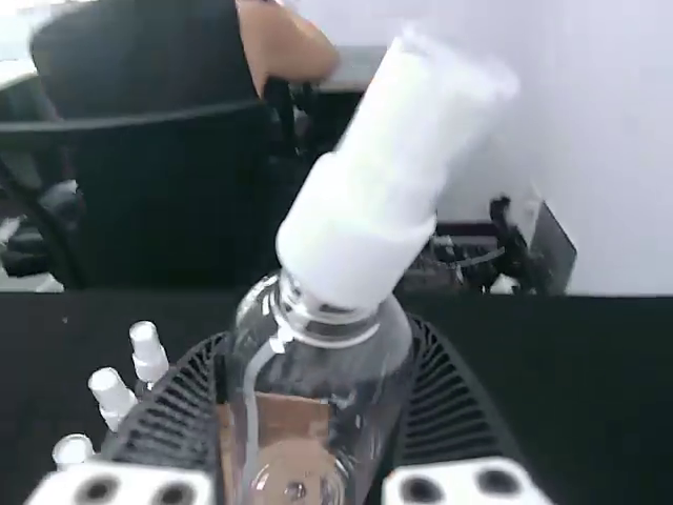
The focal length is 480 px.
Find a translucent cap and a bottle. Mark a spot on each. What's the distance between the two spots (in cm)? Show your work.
Translucent cap: at (359, 223), depth ~ 7.8 cm
Bottle: at (150, 362), depth ~ 35.0 cm
Difference across the image ~ 16.2 cm
Depth difference = 35.0 - 7.8 = 27.2 cm
Total distance = sqrt(difference across the image**2 + depth difference**2) = sqrt(16.2**2 + 27.2**2) = 31.7 cm
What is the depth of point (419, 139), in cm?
6.9
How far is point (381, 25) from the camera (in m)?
1.47
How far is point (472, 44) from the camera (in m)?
1.41
